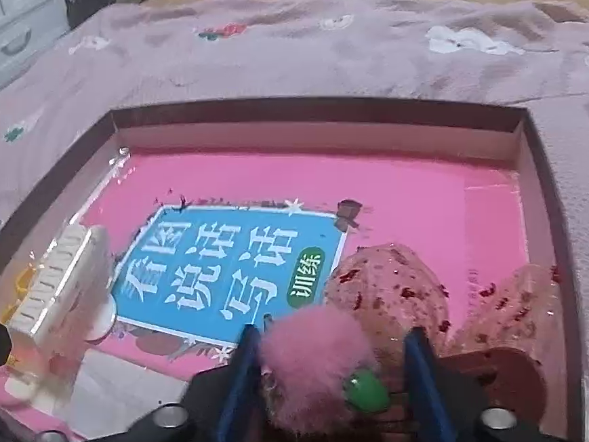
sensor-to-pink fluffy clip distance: 10.9 centimeters
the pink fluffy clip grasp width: 3.2 centimeters
